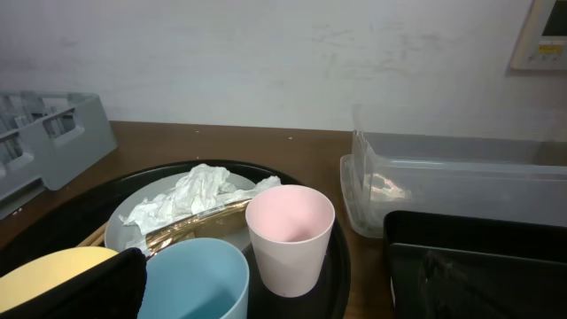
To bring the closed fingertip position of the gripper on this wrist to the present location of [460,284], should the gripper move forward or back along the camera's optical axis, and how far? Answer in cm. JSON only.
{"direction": "back", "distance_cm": 2.1}

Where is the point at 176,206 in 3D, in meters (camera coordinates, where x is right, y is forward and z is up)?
(-0.121, 0.333, -0.056)

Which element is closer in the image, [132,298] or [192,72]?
[132,298]

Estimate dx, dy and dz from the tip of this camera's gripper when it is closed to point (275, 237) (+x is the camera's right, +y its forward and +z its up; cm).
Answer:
(-0.6, 19.9, -4.6)

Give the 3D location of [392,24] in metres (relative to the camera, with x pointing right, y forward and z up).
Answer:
(0.201, 0.513, 0.241)

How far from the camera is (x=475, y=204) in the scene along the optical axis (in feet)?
1.027

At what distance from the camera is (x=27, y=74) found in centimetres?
64.4

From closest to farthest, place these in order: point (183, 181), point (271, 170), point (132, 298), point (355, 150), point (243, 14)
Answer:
point (132, 298) < point (183, 181) < point (355, 150) < point (271, 170) < point (243, 14)

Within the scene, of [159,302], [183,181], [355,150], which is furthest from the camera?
[355,150]

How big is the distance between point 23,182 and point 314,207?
0.387 meters

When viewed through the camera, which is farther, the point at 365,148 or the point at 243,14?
the point at 243,14

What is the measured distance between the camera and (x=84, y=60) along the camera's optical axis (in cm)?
61.2

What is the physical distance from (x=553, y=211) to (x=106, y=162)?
63.8cm

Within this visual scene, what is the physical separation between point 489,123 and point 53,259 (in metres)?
0.594

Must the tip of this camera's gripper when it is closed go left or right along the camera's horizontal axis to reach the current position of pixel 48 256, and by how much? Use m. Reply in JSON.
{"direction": "left", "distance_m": 0.198}

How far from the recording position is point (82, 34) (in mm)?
586

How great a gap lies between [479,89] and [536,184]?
327mm

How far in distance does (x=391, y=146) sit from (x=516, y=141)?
0.681 ft

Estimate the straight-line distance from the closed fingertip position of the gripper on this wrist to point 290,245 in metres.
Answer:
0.131

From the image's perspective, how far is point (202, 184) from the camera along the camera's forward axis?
1.152 ft

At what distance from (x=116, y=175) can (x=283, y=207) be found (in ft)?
1.096

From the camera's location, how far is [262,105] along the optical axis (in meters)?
0.613

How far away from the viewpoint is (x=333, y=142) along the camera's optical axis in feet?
1.881

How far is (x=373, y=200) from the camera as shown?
32.6cm

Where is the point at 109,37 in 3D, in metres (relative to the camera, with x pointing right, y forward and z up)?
(-0.351, 0.584, 0.248)

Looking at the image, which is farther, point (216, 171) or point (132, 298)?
point (216, 171)

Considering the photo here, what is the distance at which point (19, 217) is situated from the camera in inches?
14.92
